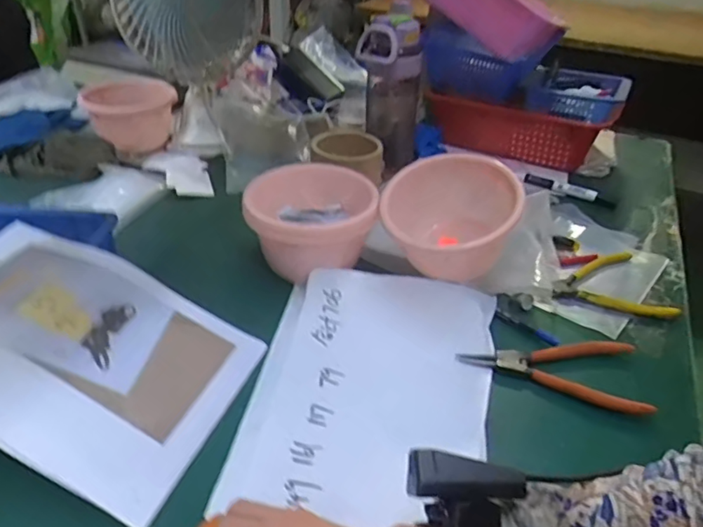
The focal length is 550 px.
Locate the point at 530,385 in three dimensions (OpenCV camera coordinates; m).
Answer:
(0.170, 0.116, 0.529)

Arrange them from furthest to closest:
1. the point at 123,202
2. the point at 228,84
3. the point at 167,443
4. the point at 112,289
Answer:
the point at 228,84 → the point at 123,202 → the point at 112,289 → the point at 167,443

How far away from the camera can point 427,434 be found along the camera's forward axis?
0.488 m

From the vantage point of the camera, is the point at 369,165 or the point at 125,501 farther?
the point at 369,165

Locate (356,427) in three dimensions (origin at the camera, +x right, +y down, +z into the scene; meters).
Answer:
(0.004, 0.144, 0.486)

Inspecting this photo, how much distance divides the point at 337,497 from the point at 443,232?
1.185 feet

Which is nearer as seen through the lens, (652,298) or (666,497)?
(666,497)

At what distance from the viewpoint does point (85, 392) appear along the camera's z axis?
446mm

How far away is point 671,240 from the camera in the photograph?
773 mm

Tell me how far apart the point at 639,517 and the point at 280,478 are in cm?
25.4

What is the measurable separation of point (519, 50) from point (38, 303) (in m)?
0.825

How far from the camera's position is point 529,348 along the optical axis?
23.08 inches

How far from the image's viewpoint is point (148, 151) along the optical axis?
942 mm

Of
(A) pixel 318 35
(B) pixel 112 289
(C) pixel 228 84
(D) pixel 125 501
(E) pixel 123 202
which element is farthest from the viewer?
(A) pixel 318 35

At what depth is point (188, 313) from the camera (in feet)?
1.822

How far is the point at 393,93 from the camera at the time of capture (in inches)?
35.20

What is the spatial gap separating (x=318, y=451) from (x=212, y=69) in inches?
27.61

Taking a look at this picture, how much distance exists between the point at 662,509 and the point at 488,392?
19.5 centimetres

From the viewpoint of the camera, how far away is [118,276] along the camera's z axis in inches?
21.50

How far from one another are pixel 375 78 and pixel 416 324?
16.06 inches

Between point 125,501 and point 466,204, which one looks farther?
point 466,204

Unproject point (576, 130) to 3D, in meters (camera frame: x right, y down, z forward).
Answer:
(0.366, -0.217, 0.903)

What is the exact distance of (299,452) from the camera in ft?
1.507
